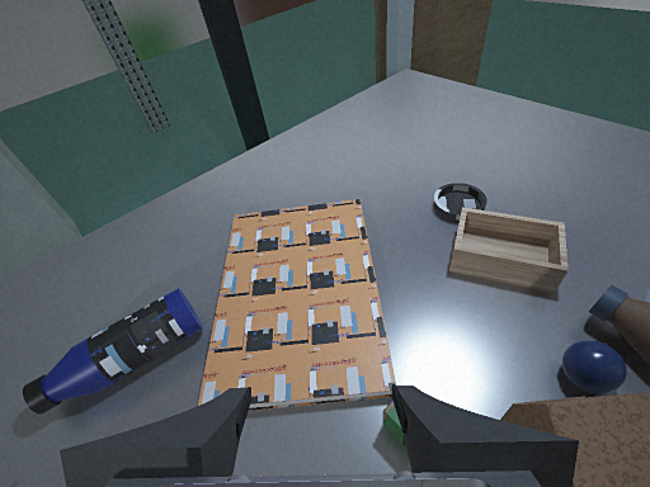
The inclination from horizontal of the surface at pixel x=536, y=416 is 90 deg.
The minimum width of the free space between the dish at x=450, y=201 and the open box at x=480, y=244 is 0.4 inches.
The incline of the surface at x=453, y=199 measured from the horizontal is 1 deg.
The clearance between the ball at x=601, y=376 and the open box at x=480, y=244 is 2.5 inches.
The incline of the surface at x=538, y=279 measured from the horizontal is 90 deg.
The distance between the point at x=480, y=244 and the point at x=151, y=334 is 13.8 inches.
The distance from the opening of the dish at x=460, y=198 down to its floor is 0.4 inches.
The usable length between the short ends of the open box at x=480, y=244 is 3.5 inches.
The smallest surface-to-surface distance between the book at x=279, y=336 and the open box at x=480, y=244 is 3.2 inches.
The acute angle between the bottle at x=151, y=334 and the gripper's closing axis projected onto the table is 34 deg.
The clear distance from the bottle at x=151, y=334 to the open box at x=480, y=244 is 10.3 inches.
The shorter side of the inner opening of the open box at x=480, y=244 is 2.1 inches.
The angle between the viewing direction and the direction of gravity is 44 deg.
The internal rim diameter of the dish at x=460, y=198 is 2.1 inches.
